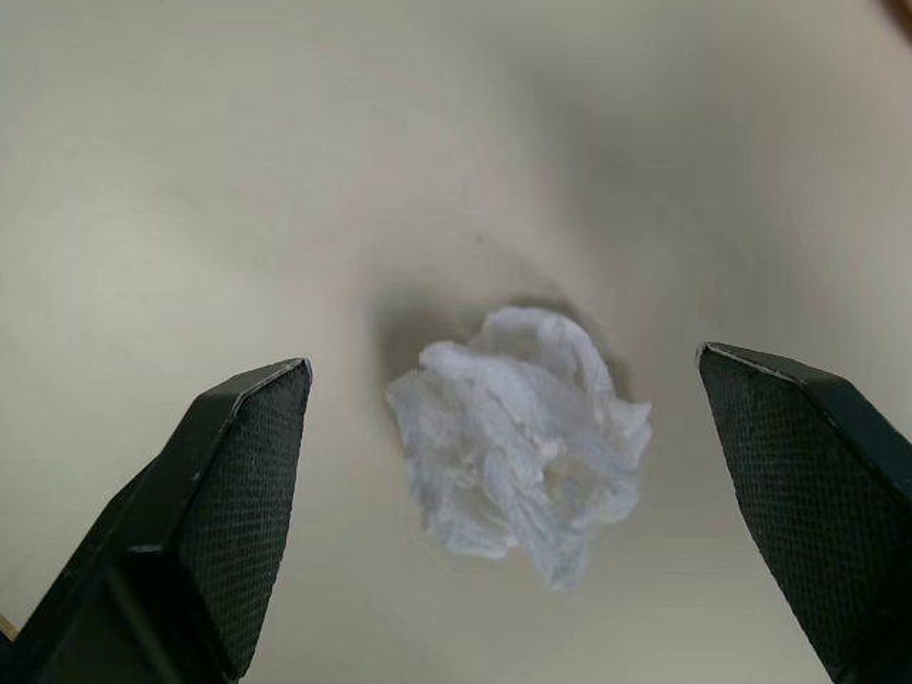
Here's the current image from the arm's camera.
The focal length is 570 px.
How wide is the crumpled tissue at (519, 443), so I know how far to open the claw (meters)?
About 0.055 m.
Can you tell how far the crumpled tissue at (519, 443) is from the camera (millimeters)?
Looks like 119 mm.
